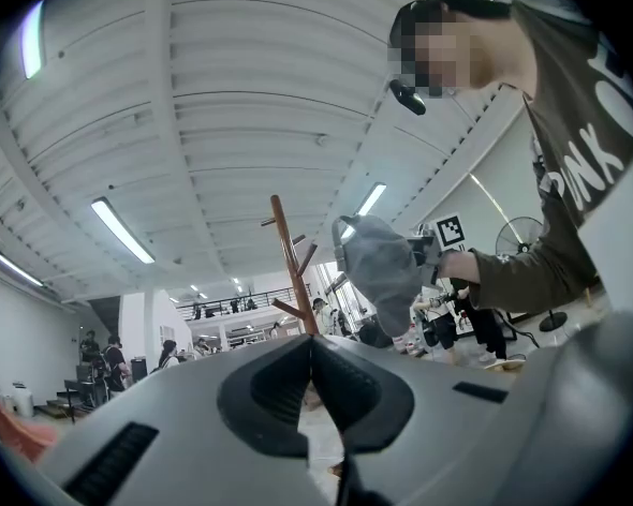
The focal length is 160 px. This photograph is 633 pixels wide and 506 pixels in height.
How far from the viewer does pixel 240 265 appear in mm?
3056

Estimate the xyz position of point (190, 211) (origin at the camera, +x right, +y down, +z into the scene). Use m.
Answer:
(-1.432, -0.485, 1.526)

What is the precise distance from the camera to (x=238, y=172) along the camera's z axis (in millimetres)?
1494

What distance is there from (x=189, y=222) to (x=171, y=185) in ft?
1.984

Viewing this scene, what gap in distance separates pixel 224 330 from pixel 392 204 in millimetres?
7331

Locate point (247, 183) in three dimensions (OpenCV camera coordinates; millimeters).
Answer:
(-774, -791, 1662)

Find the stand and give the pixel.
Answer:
(288, 256)

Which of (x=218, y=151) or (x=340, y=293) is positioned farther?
(x=340, y=293)

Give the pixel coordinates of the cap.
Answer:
(382,268)

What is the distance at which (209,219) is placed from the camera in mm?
1870

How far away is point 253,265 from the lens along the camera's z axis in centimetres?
316.1

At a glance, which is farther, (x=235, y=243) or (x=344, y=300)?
(x=344, y=300)

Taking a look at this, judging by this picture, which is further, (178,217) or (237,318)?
(237,318)

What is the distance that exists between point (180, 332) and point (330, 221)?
5590mm

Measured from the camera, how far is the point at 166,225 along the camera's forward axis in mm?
1626

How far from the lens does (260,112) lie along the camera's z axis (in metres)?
1.071

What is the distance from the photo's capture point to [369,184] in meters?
2.333

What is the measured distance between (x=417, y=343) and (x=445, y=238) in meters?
3.606

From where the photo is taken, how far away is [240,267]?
3.046m
